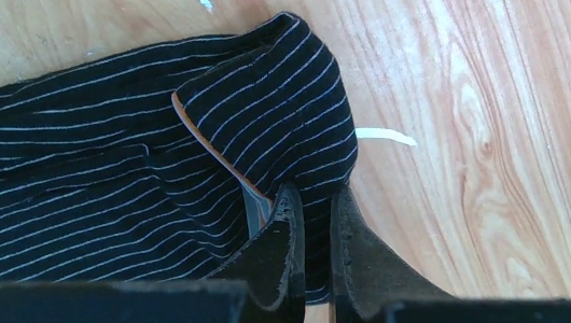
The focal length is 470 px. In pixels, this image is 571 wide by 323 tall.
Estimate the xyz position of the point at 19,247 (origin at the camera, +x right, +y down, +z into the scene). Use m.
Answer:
(-0.092, 0.029, 0.170)

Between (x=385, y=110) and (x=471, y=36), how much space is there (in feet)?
0.125

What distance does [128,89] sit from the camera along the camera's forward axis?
0.486ft

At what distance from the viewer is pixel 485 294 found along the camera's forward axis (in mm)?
196

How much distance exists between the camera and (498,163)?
0.171 meters

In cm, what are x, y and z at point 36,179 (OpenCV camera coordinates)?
(-8.1, 0.6, 15.9)

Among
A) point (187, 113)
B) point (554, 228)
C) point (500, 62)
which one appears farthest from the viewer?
point (554, 228)

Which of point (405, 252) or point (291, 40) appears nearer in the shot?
point (291, 40)

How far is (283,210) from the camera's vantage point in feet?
0.385

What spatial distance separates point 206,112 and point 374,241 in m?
0.061

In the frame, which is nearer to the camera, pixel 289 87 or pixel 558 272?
pixel 289 87

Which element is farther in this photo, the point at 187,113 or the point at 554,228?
the point at 554,228

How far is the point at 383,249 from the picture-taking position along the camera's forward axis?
9.3 cm

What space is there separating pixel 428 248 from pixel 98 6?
5.76 inches

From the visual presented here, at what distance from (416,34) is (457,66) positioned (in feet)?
0.062

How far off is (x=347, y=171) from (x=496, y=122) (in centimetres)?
6.4

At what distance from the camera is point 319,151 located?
13.8 cm

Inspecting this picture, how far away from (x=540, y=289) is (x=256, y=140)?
0.485 ft

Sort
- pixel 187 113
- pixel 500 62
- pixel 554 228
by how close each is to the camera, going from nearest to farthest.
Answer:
1. pixel 187 113
2. pixel 500 62
3. pixel 554 228

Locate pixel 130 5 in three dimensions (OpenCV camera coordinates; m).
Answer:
(-0.047, -0.048, 0.144)

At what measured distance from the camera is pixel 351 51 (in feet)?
0.496

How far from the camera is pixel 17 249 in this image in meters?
0.170

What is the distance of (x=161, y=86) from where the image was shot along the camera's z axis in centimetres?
14.8
